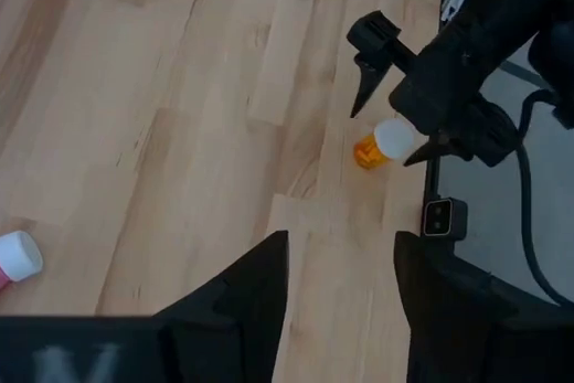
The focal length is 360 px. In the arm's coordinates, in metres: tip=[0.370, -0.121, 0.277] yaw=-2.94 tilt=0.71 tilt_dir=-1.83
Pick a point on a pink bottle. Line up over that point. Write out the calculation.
Pink bottle: pixel (2, 263)
Spot straight below the gripper: (225, 278)
Offset right in the picture ≈ -0.176 m
Offset up in the picture ≈ 0.008 m
Picture right, in the arm's axes = (cos(yaw), sin(yaw)) = (cos(-2.94), sin(-2.94)) = (-0.980, -0.200)
Picture up, in the arm's axes = (-sin(yaw), cos(yaw)) = (0.200, -0.980)
Move = offset right × picture right + offset up × picture up = -0.176 × (-0.980, -0.200) + 0.008 × (0.200, -0.980) = (0.174, 0.027) m
Goal = tip + move = (0.370, -0.121) + (0.174, 0.027) = (0.544, -0.094) m
Distance to move = √(0.174² + 0.027²) = 0.176 m
Lined up already (within 0.02 m)? 0.176 ≥ 0.02, so no
